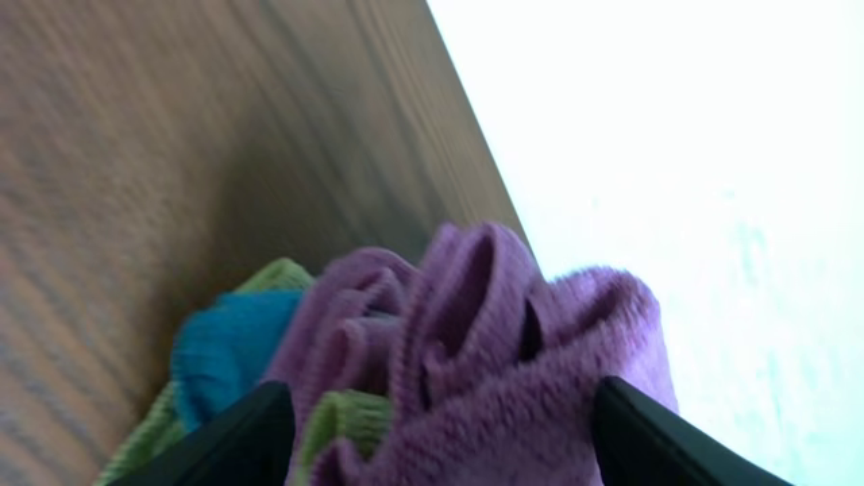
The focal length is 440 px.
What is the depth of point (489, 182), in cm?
35.2
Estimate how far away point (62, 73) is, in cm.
15.4
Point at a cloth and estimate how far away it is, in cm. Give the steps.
Position in the image: (226, 342)
Edges: (182, 328), (263, 371)
Size in the image = √((263 - 182)² + (371 - 328)²) = 92 px
Real size ≈ 2.9 cm
Depth = focal length × real size / size in the image = 440 × 2.9 / 92 = 13.9 cm
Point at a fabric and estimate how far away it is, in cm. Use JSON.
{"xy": [508, 343], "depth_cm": 9.5}
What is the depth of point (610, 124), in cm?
32.6
